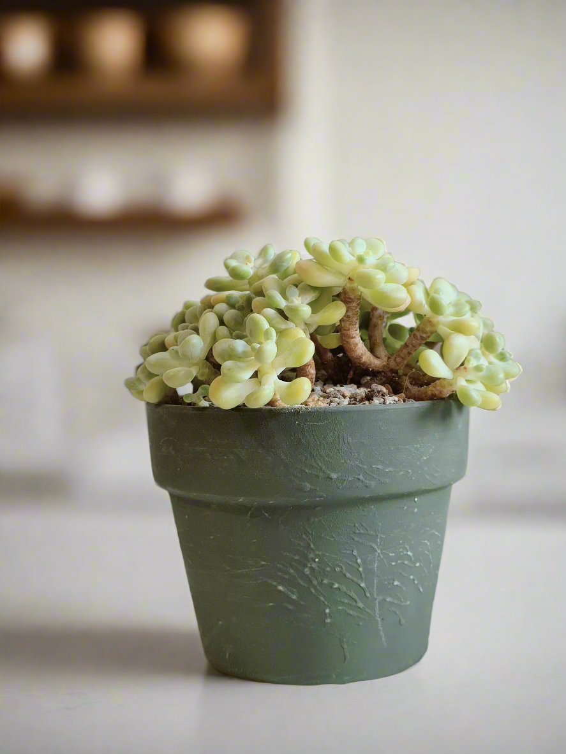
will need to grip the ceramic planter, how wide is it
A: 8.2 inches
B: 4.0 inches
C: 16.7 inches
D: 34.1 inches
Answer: B: 4.0 inches
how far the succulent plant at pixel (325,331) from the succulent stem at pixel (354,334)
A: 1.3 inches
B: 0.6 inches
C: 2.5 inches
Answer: B: 0.6 inches
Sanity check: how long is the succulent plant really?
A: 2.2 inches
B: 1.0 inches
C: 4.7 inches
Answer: C: 4.7 inches
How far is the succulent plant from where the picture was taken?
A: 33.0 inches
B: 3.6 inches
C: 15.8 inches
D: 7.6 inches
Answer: C: 15.8 inches
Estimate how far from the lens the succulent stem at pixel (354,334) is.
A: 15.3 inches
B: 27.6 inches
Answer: A: 15.3 inches
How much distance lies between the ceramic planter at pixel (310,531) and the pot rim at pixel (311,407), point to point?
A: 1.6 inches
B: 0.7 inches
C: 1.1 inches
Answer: A: 1.6 inches
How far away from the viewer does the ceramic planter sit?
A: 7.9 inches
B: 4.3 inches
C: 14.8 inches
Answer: C: 14.8 inches
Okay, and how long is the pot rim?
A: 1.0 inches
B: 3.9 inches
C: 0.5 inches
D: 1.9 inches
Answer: B: 3.9 inches
